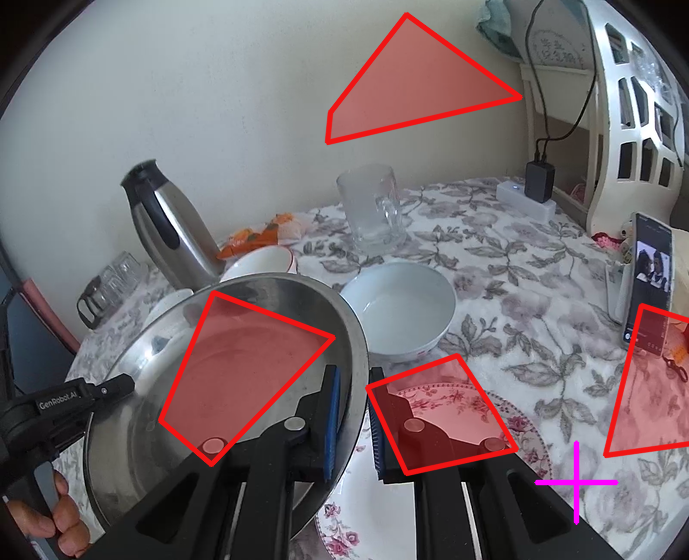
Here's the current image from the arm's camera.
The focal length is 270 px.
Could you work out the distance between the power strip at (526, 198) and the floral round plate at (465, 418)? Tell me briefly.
Estimated: 15.1 inches.

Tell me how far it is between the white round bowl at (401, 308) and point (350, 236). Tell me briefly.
Around 8.2 inches.

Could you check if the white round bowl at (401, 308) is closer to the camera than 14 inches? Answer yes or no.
Yes

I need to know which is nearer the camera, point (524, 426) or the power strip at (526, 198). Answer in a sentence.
That's point (524, 426).

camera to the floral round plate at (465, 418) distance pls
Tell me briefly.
7.7 inches, roughly.

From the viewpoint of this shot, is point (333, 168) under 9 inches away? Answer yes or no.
No

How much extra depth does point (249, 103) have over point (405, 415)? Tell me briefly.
12.7 inches.

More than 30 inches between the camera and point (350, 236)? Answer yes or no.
No

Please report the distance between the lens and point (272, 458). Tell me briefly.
Maybe 2.4 inches.

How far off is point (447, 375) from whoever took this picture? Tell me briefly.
9.2 inches from the camera.

